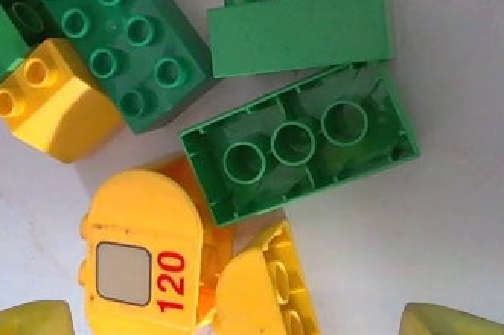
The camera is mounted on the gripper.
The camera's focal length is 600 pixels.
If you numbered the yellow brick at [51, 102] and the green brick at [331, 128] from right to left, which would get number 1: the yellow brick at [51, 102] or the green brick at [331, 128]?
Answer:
the green brick
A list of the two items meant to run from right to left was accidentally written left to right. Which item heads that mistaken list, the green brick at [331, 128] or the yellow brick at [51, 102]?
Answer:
the yellow brick
